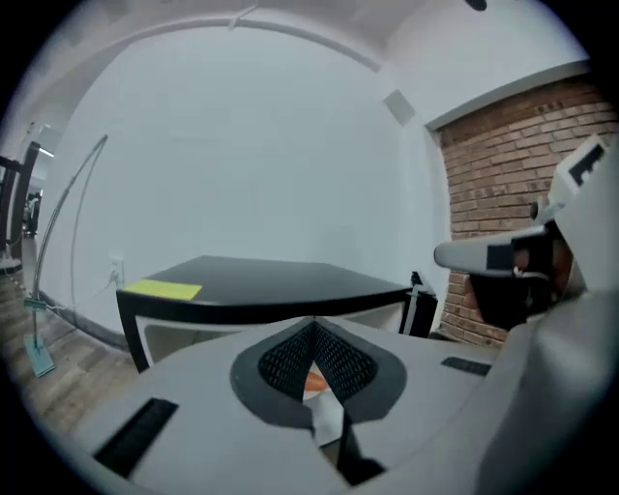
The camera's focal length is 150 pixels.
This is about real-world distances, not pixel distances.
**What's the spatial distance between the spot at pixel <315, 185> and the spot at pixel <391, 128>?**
748 mm.

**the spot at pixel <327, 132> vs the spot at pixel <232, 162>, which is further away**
The spot at pixel <327, 132>.

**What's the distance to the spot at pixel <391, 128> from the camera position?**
719 mm.

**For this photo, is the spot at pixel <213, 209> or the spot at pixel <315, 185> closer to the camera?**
The spot at pixel <213, 209>.

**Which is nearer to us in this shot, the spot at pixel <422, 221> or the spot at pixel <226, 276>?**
The spot at pixel <226, 276>.

